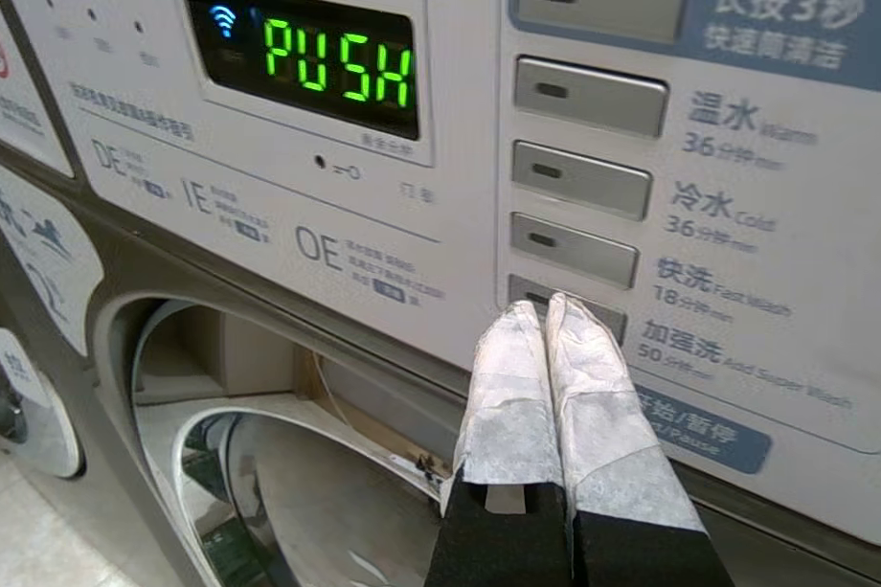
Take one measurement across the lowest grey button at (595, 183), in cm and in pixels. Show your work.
True size ≈ 2.8 cm
Edges: (513, 161), (647, 197)
Size in the image = √((647 - 513)² + (197 - 161)²) = 139 px
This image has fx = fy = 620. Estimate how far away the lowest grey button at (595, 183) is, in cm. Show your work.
Distance = focal length · true size / size in the image = 620 · 2.8 / 139 = 12.5 cm
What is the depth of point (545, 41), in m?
0.108
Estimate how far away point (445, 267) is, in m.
0.153
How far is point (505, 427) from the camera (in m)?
0.093
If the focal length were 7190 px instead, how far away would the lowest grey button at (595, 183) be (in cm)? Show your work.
Distance = focal length · true size / size in the image = 7190 · 2.8 / 139 = 144.8 cm
